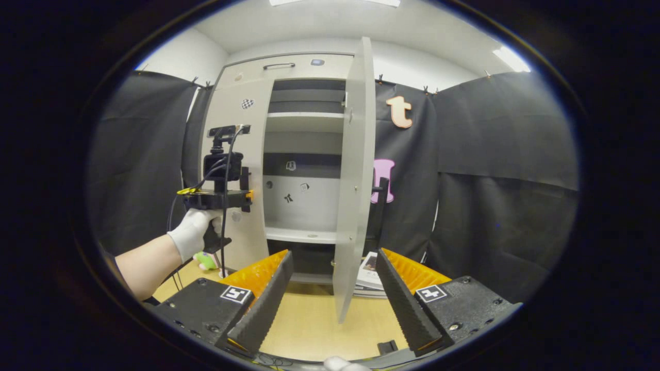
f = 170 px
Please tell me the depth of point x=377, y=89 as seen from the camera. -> Estimated at 0.860 m.
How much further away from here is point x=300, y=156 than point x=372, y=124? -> About 0.513 m.
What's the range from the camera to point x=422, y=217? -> 0.971 m or so.
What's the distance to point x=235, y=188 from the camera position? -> Depth: 0.444 m.
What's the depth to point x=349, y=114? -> The camera is 0.335 m from point x=349, y=114.
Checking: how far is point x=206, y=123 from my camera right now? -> Looks like 0.405 m.
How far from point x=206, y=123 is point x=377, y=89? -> The distance is about 0.991 m.
